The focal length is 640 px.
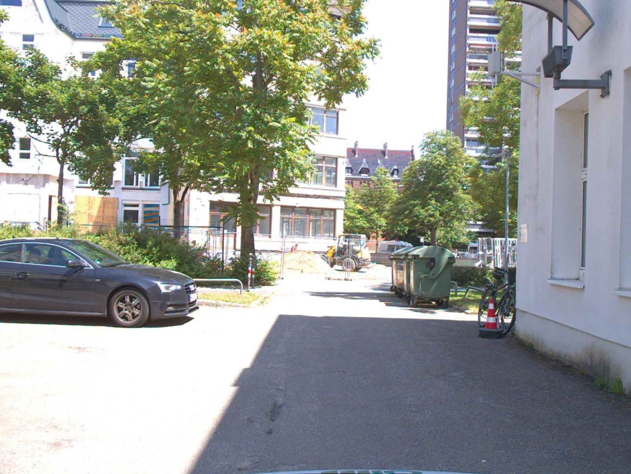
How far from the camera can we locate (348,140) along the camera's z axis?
54093mm

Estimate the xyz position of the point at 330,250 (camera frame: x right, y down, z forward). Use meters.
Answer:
(1.03, 0.92, 44.57)

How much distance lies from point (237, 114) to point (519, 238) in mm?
13692

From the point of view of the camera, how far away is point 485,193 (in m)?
25.6

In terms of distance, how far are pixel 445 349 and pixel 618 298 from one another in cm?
284

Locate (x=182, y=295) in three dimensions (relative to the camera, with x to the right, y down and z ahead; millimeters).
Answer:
(-2254, 946, 10904)

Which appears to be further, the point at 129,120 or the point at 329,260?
the point at 329,260

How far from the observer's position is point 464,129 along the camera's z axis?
870 inches

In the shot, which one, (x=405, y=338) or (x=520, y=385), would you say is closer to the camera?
(x=520, y=385)

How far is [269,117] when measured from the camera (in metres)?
19.1

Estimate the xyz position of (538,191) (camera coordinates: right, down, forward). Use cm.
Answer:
(332, -65, 940)

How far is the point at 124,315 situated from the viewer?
10604 mm

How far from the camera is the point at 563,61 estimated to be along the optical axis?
22.5ft

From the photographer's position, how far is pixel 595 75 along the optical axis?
7478 mm

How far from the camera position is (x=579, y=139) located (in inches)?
341

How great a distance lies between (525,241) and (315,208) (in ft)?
142

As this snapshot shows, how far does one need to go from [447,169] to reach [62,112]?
156 ft

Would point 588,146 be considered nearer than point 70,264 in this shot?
Yes

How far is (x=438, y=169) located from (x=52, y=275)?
183ft

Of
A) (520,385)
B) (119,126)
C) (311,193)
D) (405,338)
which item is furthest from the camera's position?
(311,193)

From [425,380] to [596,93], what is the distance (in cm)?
379

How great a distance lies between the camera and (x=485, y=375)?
7231 mm

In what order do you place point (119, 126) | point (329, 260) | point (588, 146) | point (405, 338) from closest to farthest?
1. point (588, 146)
2. point (405, 338)
3. point (119, 126)
4. point (329, 260)
